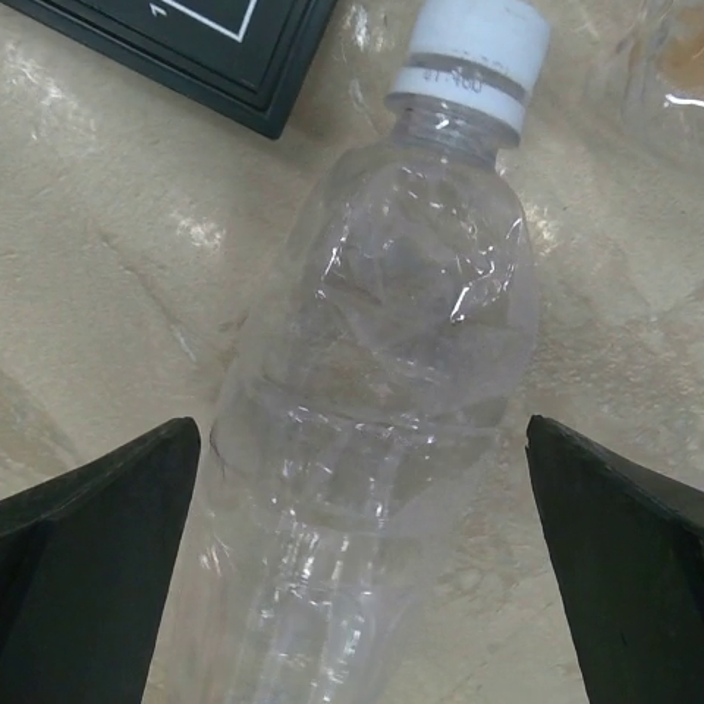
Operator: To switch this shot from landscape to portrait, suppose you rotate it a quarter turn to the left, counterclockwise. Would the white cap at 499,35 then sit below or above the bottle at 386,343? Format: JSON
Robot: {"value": "above"}
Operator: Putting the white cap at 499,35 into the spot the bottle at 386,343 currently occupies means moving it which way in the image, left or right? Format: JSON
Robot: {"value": "left"}
